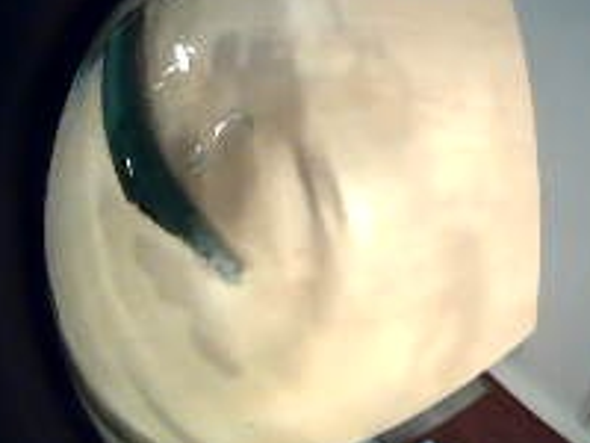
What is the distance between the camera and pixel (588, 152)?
approximately 19.1 cm

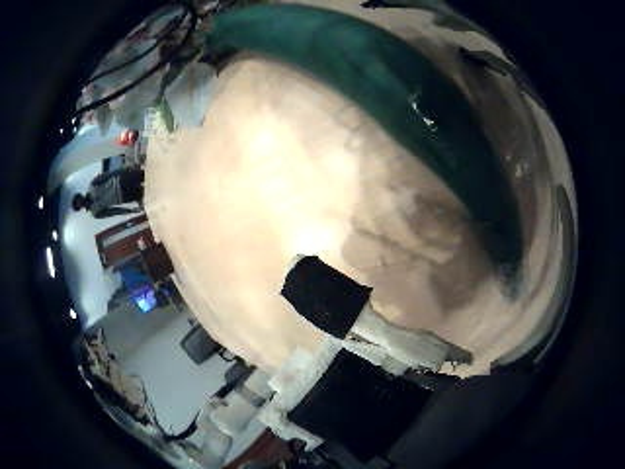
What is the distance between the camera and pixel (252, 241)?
approximately 11.5 cm

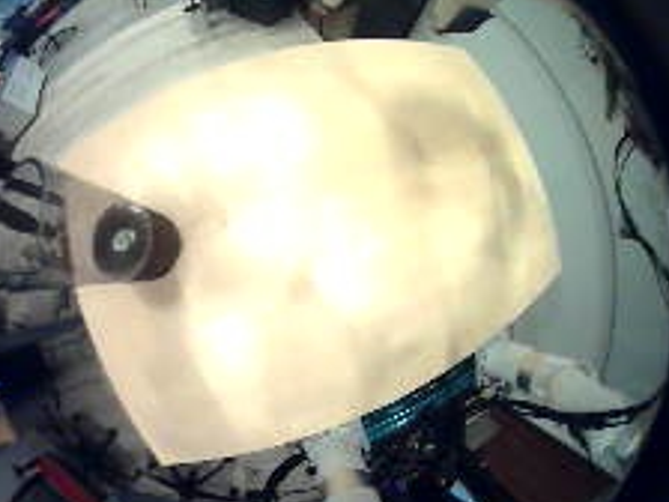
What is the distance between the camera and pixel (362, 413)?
approximately 36.8 cm

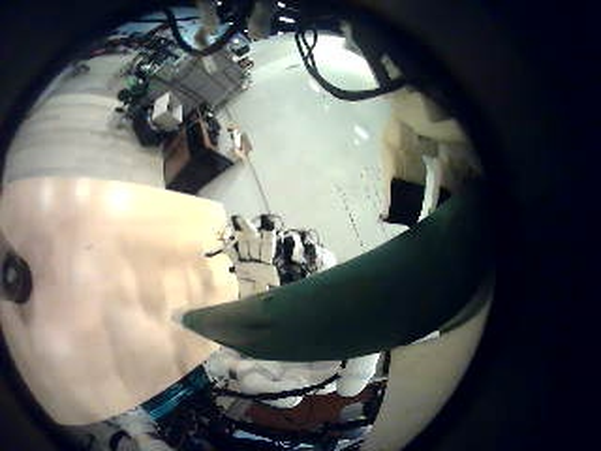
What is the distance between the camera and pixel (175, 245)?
approximately 54.1 cm

